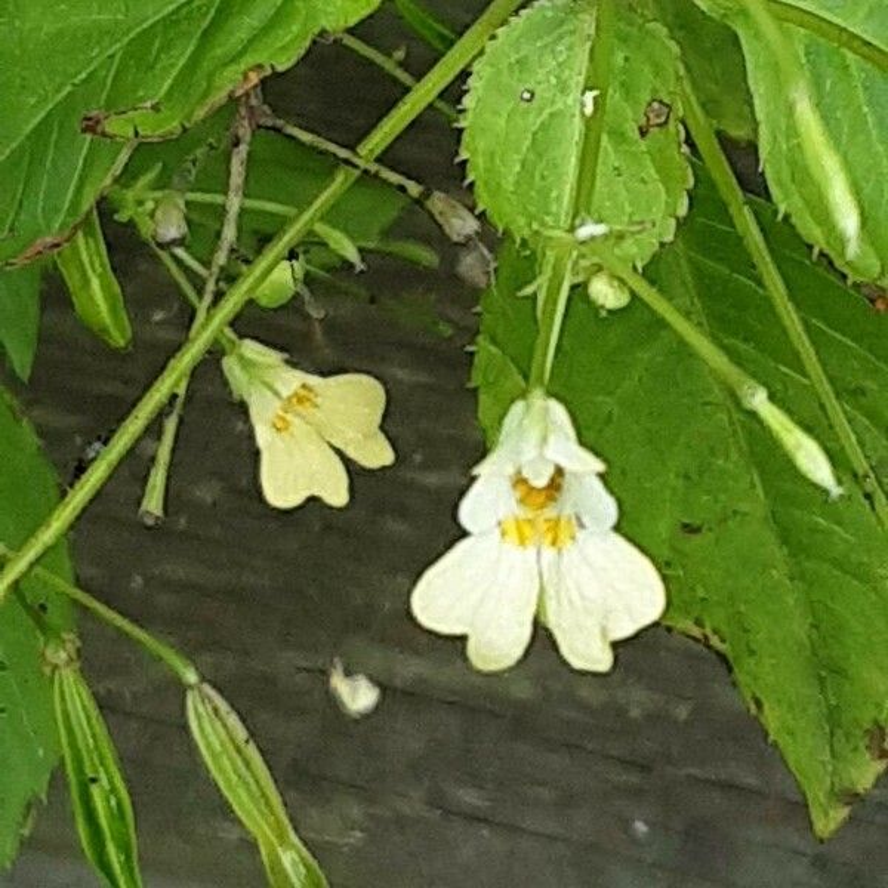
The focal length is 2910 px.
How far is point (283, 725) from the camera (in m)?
0.21
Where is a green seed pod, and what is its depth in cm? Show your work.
Pixel: (96, 782)
Opposite edges: (64, 666), (123, 885)
Size in pixels = sqrt((123 - 64)^2 + (885 - 666)^2) = 227 px
True size: about 1.2 cm
Distance from the camera = focal length * true size / size in pixels = 2910 * 1.2 / 227 = 15.4 cm
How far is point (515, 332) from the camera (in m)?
0.17
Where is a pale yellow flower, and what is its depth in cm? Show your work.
Pixel: (540, 552)
Opposite edges: (523, 653), (537, 395)
Size in pixels = sqrt((537 - 523)^2 + (653 - 395)^2) = 258 px
True size: about 1.3 cm
Distance from the camera = focal length * true size / size in pixels = 2910 * 1.3 / 258 = 14.7 cm
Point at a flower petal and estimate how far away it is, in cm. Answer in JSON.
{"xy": [481, 598], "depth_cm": 14.4}
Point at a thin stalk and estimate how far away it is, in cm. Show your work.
Pixel: (207, 296)
Opposite edges: (148, 524), (255, 95)
Size in pixels = sqrt((255 - 148)^2 + (524 - 95)^2) = 442 px
True size: about 2.4 cm
Distance from the camera = focal length * true size / size in pixels = 2910 * 2.4 / 442 = 15.8 cm
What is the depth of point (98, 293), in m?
0.17
